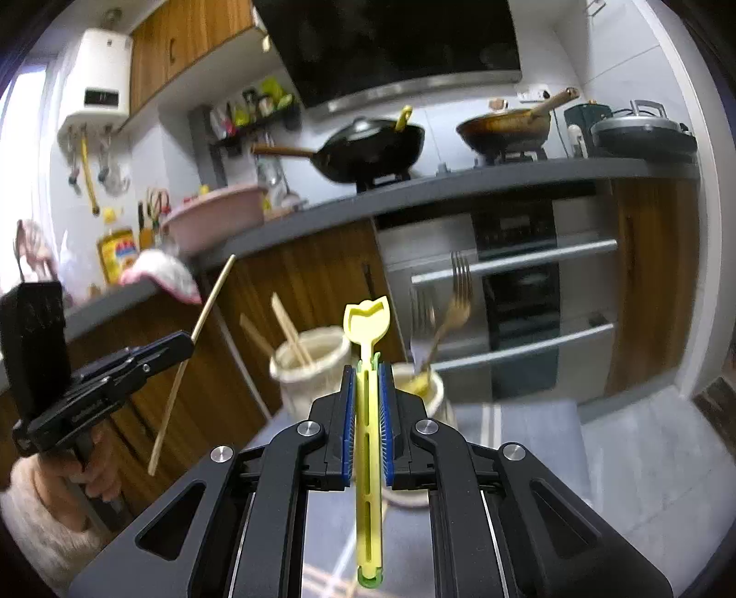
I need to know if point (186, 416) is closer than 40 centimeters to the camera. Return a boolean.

False

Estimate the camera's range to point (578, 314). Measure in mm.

555 millimeters.

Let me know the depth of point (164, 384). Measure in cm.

49.0 centimeters.

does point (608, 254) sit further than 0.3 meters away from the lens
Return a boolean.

True

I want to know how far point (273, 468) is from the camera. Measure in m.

0.062 meters.

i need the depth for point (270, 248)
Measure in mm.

619 millimeters.

